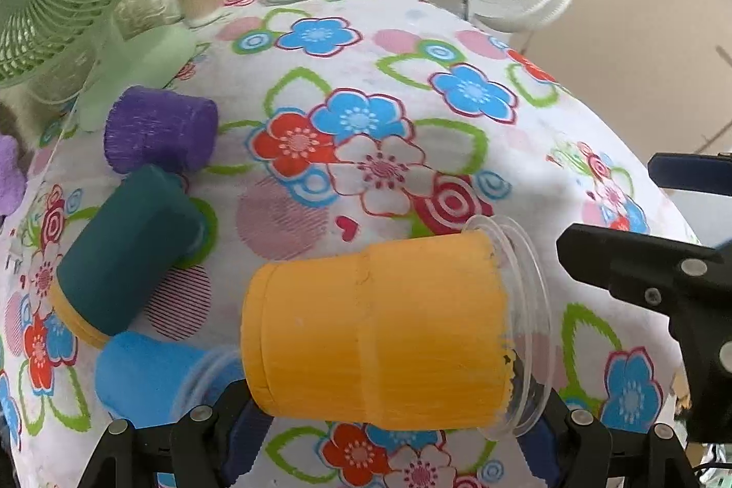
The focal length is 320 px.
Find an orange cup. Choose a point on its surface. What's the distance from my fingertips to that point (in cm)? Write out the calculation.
Where the fingertips would meet: pixel (388, 347), depth ≈ 13.1 cm
Orange cup: pixel (380, 334), depth ≈ 7.5 cm
Forward = object depth − fingertip depth = 7.5 − 13.1 = -5.6 cm
Right of the fingertips ≈ -0.2 cm
Down from the fingertips ≈ -1.8 cm
Straight-line distance = √(forward² + right² + down²) = √((-5.6)² + (-0.2)² + (-1.8)²) = 5.9 cm
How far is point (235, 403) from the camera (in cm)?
7.7
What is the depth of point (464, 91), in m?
0.251
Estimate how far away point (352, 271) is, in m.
0.086
